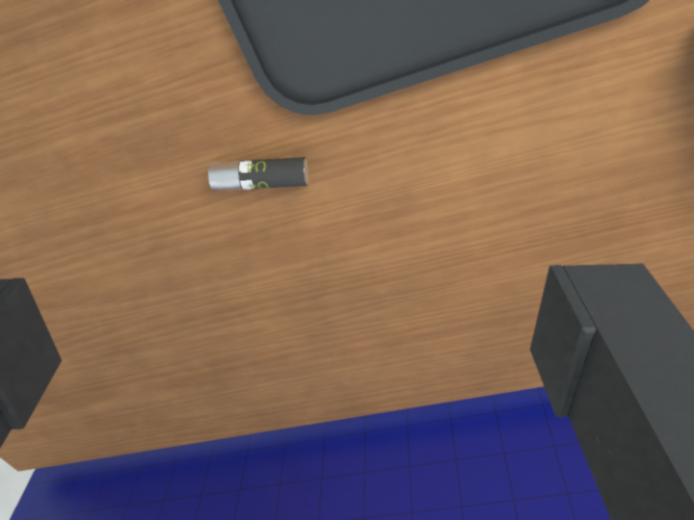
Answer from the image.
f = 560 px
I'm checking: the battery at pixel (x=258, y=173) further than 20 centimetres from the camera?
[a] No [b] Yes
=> [b]
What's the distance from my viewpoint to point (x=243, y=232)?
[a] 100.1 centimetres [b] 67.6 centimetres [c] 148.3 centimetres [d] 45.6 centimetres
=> [d]
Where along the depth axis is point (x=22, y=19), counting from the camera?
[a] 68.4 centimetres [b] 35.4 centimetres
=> [b]
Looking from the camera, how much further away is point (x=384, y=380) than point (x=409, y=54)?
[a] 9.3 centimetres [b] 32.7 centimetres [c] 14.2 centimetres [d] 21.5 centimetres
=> [d]
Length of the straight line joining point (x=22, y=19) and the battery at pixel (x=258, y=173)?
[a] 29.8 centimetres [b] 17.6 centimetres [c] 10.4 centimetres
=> [b]
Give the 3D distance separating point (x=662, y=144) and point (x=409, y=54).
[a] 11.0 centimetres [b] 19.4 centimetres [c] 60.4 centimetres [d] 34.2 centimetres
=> [b]
